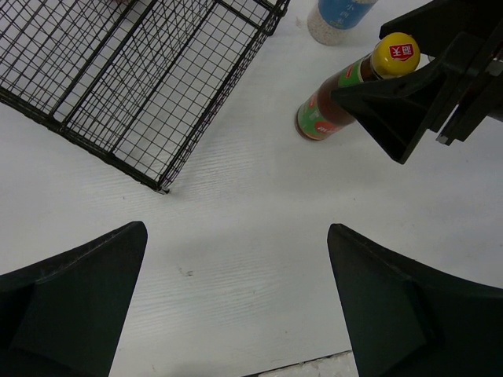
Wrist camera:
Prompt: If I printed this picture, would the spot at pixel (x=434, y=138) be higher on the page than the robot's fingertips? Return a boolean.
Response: True

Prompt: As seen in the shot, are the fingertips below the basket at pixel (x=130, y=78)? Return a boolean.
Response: True

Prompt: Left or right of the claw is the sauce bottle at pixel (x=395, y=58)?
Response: right

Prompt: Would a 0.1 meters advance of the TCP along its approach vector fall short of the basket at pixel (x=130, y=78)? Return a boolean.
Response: True

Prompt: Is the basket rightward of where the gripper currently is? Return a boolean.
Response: False

